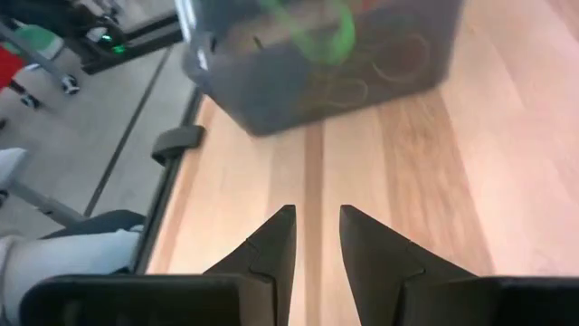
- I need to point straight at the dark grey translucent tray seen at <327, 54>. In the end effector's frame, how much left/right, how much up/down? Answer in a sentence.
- Aligning the claw with the dark grey translucent tray seen at <327, 54> in the tool frame takes 1.4 cm right and 5.6 cm up.
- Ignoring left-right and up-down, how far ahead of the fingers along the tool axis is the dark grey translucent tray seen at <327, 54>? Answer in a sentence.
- The dark grey translucent tray seen at <327, 54> is 11.5 cm ahead.
